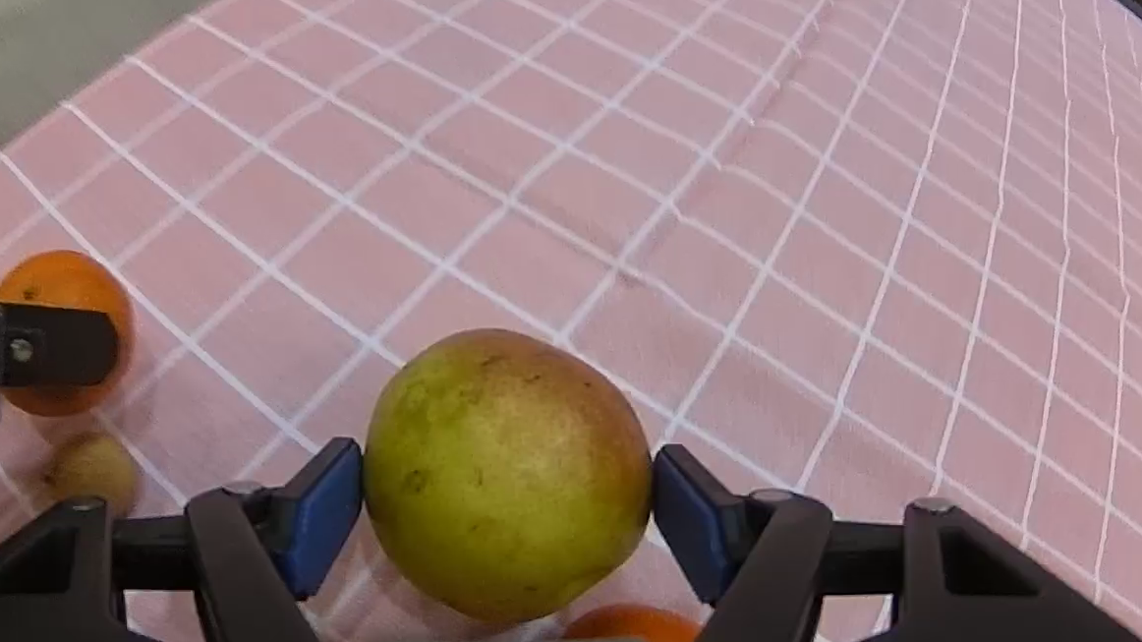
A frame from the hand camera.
Q: As a shutter curtain closes across the frame starting from the right, which is hidden last, the small yellowish fruit at x=94, y=472 or the yellow-green pear-like fruit at x=507, y=467?
A: the small yellowish fruit
Q: Under the convention that brightness falls off with distance from the lens in a depth image, which object shows up more dimly, the yellow-green pear-like fruit at x=507, y=467 or the small yellowish fruit at x=94, y=472?
A: the small yellowish fruit
Q: If a sonar at the camera pinged, whose echo would come back last, the yellow-green pear-like fruit at x=507, y=467 or the small yellowish fruit at x=94, y=472?
A: the small yellowish fruit
Q: If a marble started at the small yellowish fruit at x=94, y=472 and rolled straight toward the right edge of the photo, would it cross the photo's centre line?
A: yes
